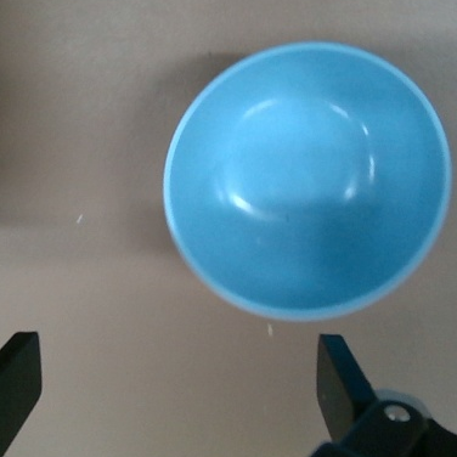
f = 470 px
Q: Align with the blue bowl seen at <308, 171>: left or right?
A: right
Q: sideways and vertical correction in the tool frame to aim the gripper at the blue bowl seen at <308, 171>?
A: right by 2.6 inches; up by 2.4 inches
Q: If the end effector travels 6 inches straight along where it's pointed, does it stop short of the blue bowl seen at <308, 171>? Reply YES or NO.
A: NO
